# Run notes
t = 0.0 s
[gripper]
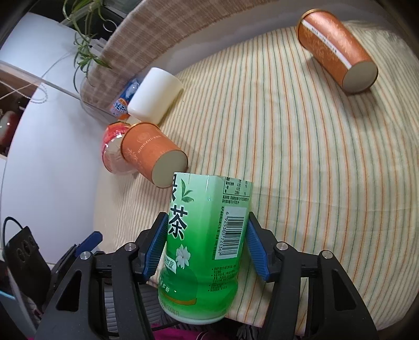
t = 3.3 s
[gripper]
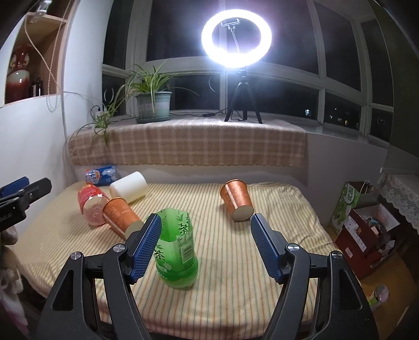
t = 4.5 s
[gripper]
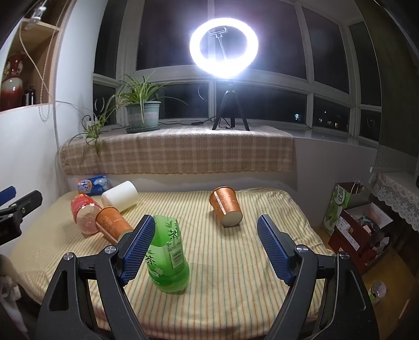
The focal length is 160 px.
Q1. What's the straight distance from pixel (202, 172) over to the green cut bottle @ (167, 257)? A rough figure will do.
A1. 361 millimeters

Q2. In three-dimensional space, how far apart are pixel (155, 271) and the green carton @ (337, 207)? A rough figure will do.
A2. 743 millimeters

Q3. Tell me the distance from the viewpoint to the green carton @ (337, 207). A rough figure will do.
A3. 531 millimeters

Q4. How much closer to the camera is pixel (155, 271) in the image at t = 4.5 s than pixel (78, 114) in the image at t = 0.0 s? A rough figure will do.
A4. 245 millimeters

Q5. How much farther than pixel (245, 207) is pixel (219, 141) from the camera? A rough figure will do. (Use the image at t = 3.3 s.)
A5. 148 millimeters

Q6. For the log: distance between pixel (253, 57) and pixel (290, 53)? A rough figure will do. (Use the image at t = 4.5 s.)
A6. 1033 millimeters

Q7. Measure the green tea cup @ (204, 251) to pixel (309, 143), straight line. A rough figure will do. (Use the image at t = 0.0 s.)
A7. 123 millimeters

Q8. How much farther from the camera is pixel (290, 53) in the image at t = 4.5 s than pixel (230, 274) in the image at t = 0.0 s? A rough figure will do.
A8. 892 millimeters

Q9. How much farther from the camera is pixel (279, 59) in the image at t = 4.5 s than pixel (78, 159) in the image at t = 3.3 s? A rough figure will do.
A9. 503 millimeters

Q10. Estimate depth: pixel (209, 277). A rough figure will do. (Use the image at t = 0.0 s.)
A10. 85 millimeters

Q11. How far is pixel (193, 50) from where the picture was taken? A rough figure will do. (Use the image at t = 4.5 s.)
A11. 478 millimeters

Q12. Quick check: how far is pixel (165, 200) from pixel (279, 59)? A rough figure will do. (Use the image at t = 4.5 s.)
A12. 1406 millimeters

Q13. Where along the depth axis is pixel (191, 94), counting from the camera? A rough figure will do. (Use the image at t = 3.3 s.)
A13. 1130 millimeters

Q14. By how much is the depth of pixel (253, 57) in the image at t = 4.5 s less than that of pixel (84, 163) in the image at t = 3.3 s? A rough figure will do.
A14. 85 millimeters

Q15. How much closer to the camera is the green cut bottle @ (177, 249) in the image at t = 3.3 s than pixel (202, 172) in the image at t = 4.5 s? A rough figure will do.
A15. 351 millimeters

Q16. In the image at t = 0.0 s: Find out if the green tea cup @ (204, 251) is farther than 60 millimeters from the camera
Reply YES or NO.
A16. YES

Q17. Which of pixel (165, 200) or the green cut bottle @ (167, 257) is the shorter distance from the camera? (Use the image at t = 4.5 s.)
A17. the green cut bottle @ (167, 257)

